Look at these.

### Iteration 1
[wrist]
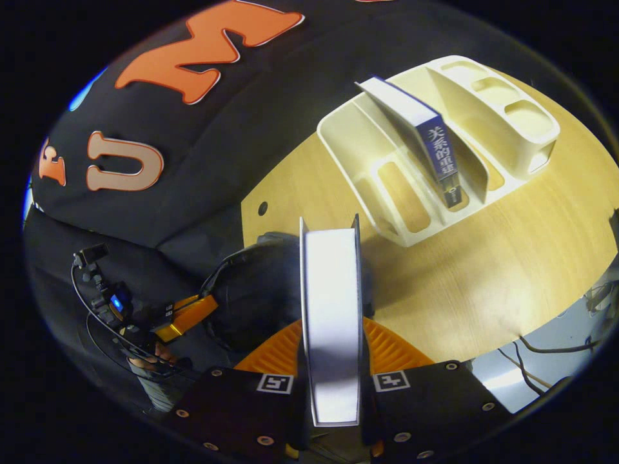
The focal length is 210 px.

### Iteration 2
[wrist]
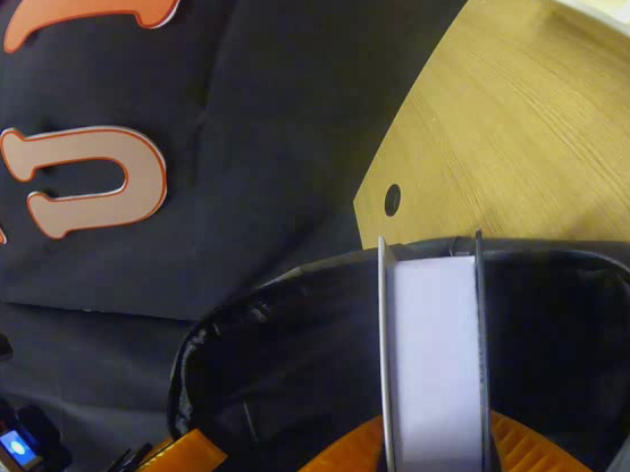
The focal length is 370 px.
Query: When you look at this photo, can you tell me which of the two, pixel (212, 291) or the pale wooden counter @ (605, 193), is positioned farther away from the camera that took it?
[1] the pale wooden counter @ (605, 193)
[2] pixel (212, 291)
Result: 2
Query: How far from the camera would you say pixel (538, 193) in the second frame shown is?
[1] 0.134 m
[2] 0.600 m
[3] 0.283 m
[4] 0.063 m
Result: 3
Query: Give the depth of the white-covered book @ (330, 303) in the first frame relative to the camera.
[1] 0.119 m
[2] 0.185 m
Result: 1
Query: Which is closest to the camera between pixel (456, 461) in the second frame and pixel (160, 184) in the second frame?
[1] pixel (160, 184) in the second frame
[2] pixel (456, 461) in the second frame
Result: 2
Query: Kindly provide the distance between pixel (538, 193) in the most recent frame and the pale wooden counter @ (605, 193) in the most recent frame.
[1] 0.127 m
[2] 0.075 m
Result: 2
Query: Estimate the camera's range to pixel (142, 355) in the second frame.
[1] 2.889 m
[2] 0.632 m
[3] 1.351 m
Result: 2
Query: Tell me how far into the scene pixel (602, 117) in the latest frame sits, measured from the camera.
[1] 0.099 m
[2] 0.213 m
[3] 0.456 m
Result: 2
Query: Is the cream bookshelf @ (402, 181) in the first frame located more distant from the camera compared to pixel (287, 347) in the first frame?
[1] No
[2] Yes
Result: 2
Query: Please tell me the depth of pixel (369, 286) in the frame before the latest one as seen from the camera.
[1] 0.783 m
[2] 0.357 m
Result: 2
